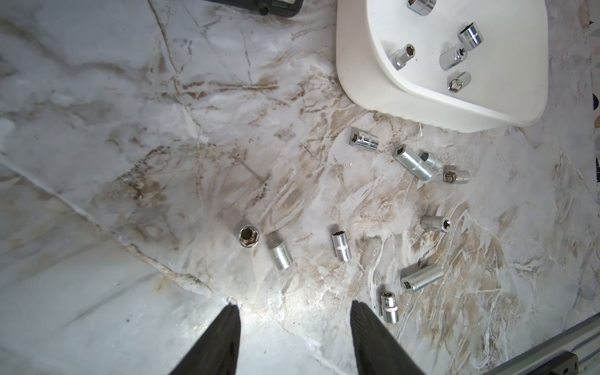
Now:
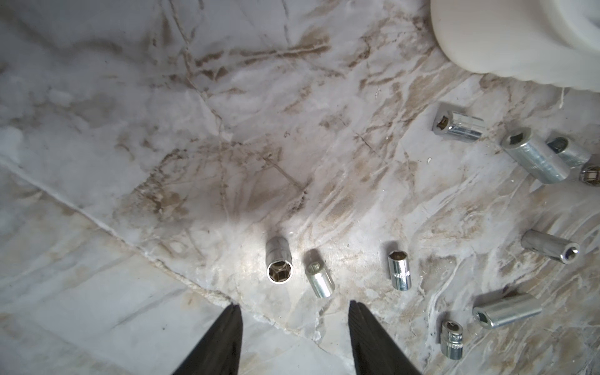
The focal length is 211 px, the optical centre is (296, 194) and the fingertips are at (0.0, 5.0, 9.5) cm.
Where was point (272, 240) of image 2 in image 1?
[239, 224]
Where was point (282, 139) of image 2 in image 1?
[247, 144]
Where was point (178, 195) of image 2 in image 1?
[158, 183]
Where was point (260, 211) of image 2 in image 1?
[229, 199]
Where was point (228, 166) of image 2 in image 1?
[204, 162]
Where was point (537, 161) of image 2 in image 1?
[413, 164]
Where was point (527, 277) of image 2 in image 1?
[431, 252]
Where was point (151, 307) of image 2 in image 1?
[116, 296]
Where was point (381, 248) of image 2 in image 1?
[326, 230]
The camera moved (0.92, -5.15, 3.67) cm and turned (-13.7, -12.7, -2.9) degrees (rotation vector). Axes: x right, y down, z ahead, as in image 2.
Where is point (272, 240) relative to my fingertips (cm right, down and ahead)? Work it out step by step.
In image 1: (239, 224)
Lens distortion: small
With the camera's turn undone = (239, 224) rotated by (13.7, 12.7, 2.9) degrees = (287, 171)
Parallax in y = 171 - 240 = -69 px
Pixels from centre = 171 - 194 = -23 px
Depth = (focal length * move down - pixels from centre * move ahead) / parallax = (211 * (-5.15) - (-23) * 3.67) / (-69) = (-1086.65 - (-84.41)) / (-69) = -1002.24 / (-69) = 14.5 cm
Right of the camera ≈ -1.7 cm
Down from the camera ≈ 2.9 cm
From the fingertips = (right, down, depth) - fingertips = (-1.7, 2.9, 14.5) - (0.0, 5.0, 9.5) = (-1.7, -2.1, 5.0) cm
If I closed now, would that point be between the fingertips? no
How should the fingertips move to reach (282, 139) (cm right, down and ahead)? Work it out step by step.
In image 1: (247, 144)
Lens distortion: small
With the camera's turn undone = (247, 144) rotated by (13.7, 12.7, 2.9) degrees = (297, 87)
Parallax in y = 87 - 139 = -52 px
Pixels from centre = 87 - 194 = -107 px
Depth = (focal length * move down - pixels from centre * move ahead) / parallax = (211 * (-5.15) - (-107) * 3.67) / (-52) = (-1086.65 - (-392.69)) / (-52) = -693.96 / (-52) = 13.3 cm
Right of the camera ≈ -0.9 cm
Down from the camera ≈ -3.3 cm
From the fingertips = (right, down, depth) - fingertips = (-0.9, -3.3, 13.3) - (0.0, 5.0, 9.5) = (-0.9, -8.3, 3.8) cm
If I closed now, would that point be between the fingertips? no
